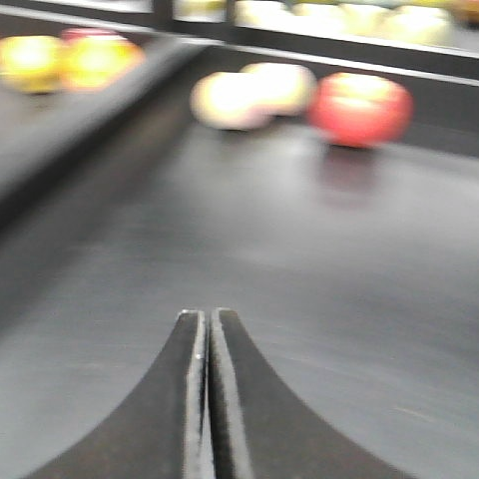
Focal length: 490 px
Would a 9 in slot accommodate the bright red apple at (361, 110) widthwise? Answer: Yes.
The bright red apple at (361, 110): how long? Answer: 6 in.
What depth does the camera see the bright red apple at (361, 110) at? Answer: 25 in.
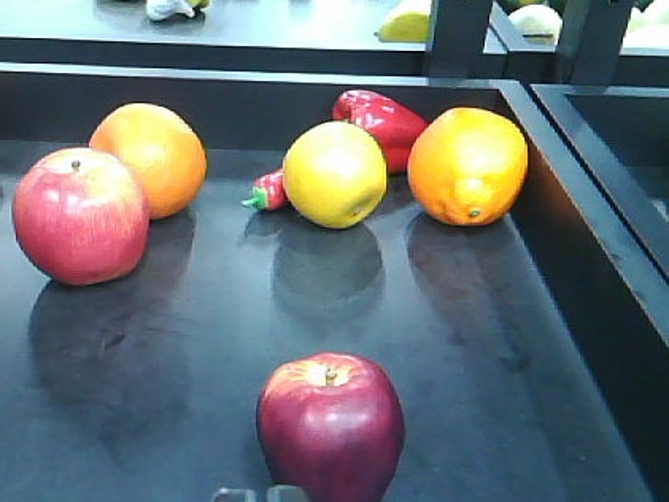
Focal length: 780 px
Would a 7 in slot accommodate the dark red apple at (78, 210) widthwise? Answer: Yes.
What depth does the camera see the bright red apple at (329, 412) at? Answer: 14 in.
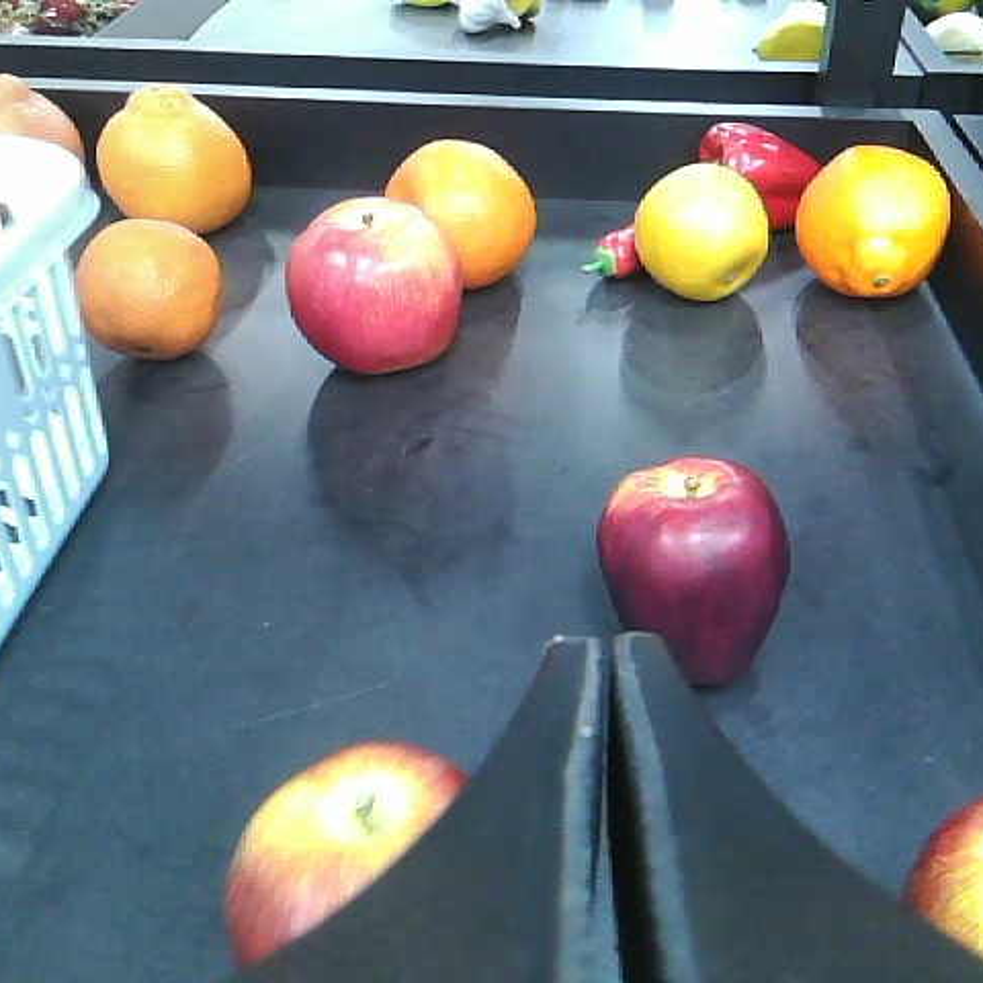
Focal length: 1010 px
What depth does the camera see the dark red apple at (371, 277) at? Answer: 21 in.
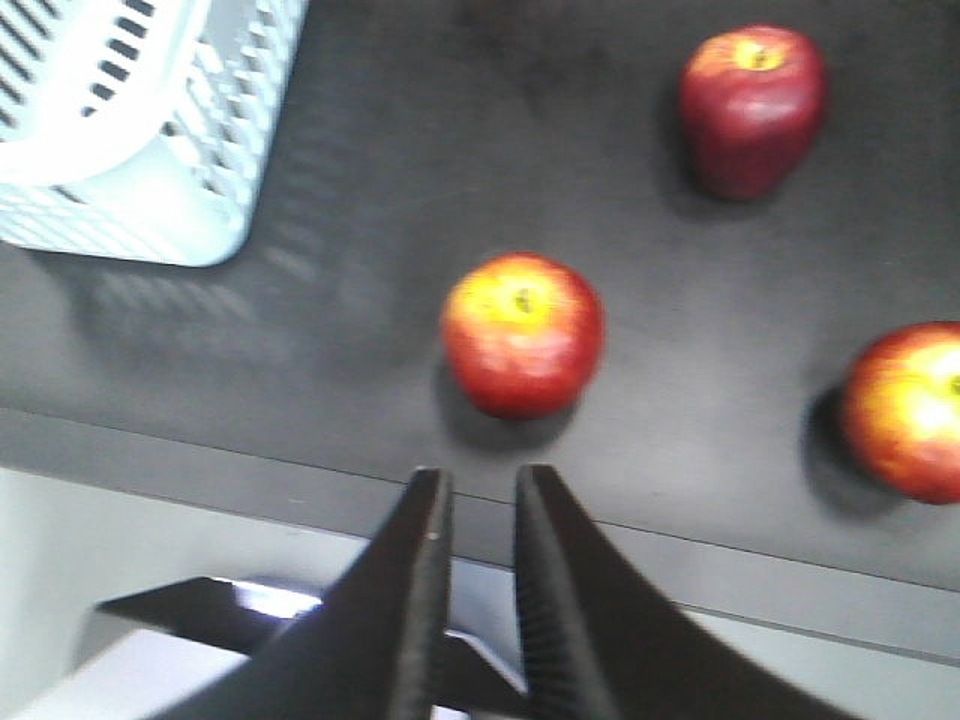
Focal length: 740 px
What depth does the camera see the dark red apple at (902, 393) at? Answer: 12 in.
